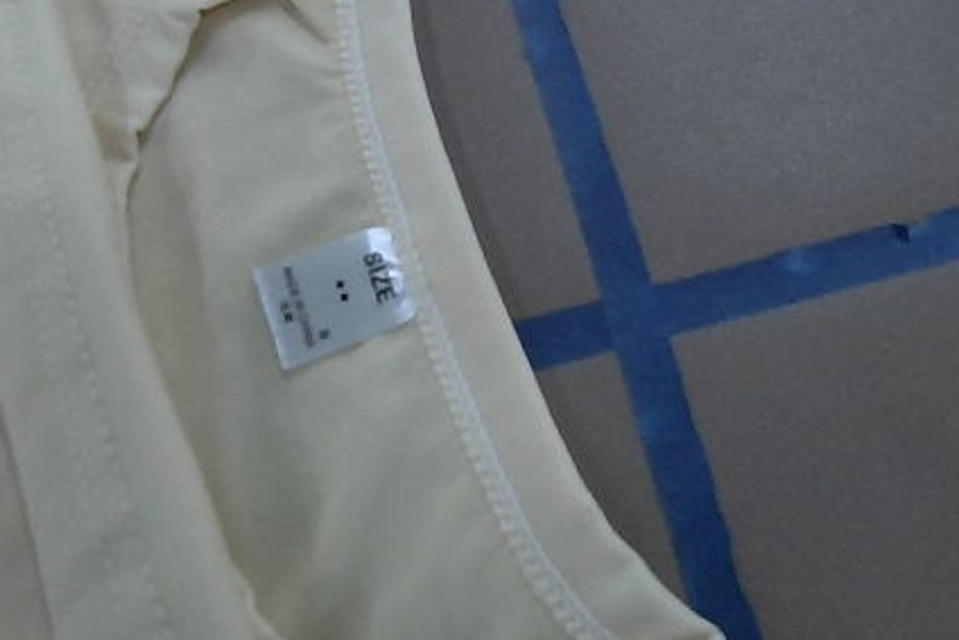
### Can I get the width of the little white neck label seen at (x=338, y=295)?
0.026 meters wide.

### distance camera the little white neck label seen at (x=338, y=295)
Close to 0.192 meters.

